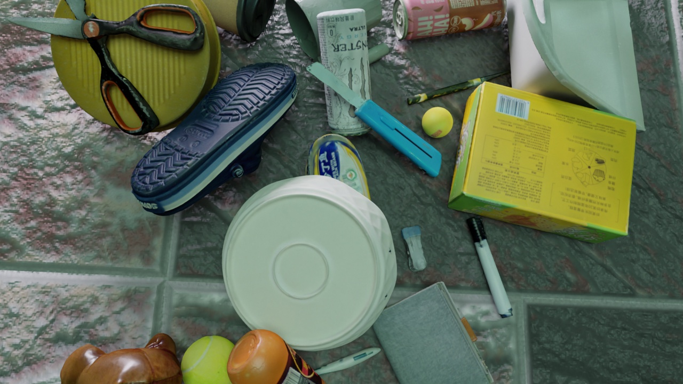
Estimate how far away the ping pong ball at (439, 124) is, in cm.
64.6
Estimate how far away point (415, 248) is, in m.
0.60
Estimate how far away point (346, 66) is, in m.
0.57
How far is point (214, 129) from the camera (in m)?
0.53
